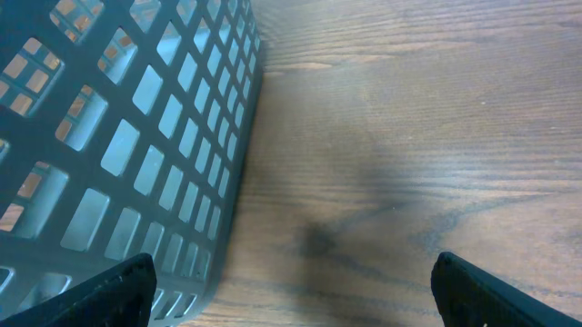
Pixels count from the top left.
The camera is 0.253 meters above the table.
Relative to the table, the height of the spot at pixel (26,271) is 0.177 meters.
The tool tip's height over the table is 0.156 meters.
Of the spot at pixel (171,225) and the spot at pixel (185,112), the spot at pixel (185,112) is higher.
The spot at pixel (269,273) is 0.000 meters above the table.
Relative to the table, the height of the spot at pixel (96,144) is 0.175 meters.
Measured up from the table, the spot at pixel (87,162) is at 0.175 meters.
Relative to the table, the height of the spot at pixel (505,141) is 0.000 meters.
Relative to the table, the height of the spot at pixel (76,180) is 0.176 meters.
